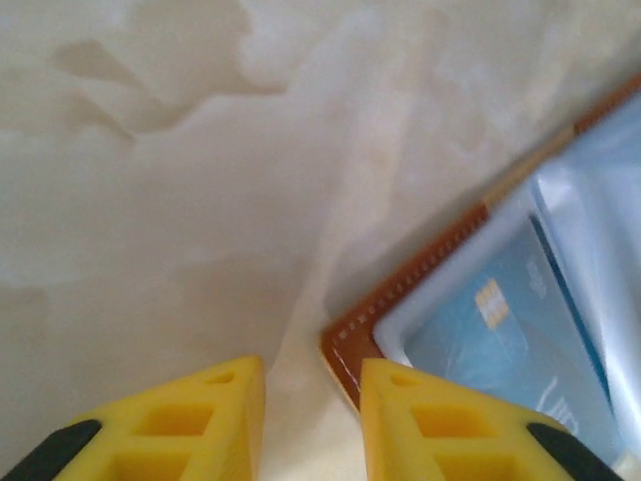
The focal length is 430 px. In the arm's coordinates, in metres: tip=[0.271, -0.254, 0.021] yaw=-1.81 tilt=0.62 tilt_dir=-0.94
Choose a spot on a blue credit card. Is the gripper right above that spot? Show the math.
Blue credit card: at (505, 338)
Spot straight below the gripper: (298, 367)
Gap right in the image ≈ 0.055 m
Gap up in the image ≈ 0.004 m
Image right, in the arm's axes = (cos(yaw), sin(yaw)) = (cos(-1.81), sin(-1.81)) = (-0.237, -0.972)
Image up, in the arm's axes = (-sin(yaw), cos(yaw)) = (0.972, -0.237)
Move = gap right × image right + gap up × image up = 0.055 × (-0.237, -0.972) + 0.004 × (0.972, -0.237) = (-0.009, -0.054) m
Goal = tip + move = (0.271, -0.254) + (-0.009, -0.054) = (0.262, -0.308) m
Length of the move = √((-0.009)² + (-0.054)²) = 0.055 m
Lined up (within 0.02 m)? 0.055 ≥ 0.02, so no
